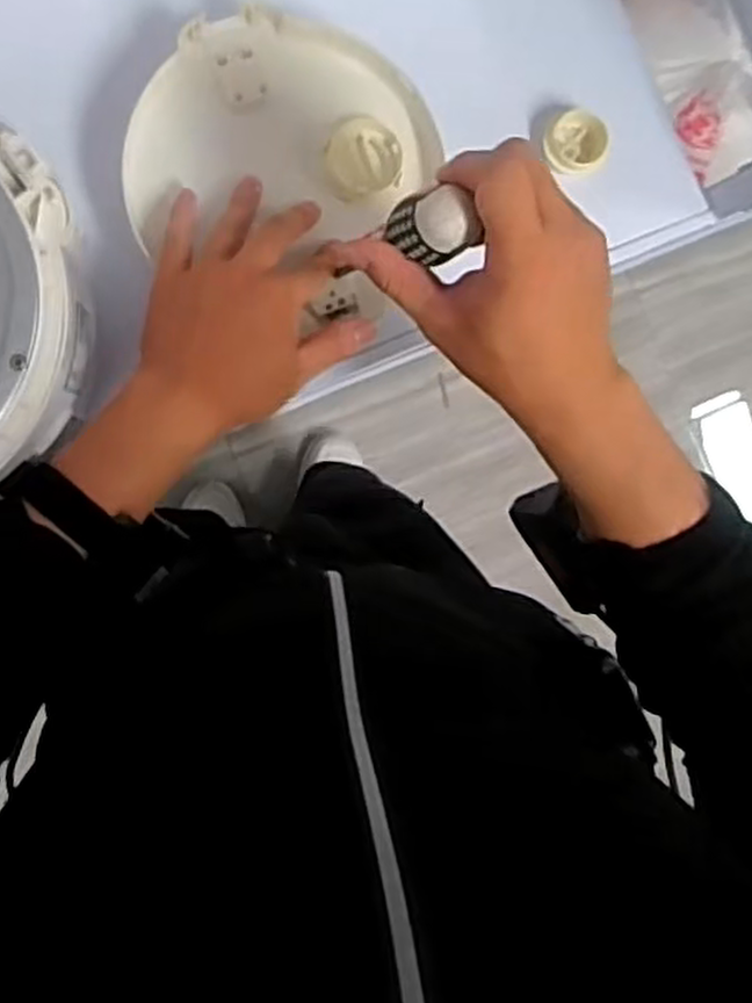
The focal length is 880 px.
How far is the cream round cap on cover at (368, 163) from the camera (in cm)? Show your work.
Opposite edges: (363, 116), (363, 198)
Real size: about 5.5 cm
Size in pixels = 198 - 116 = 82 px
Distance = focal length * real size / size in pixels = 880 * 5.5 / 82 = 59.0 cm
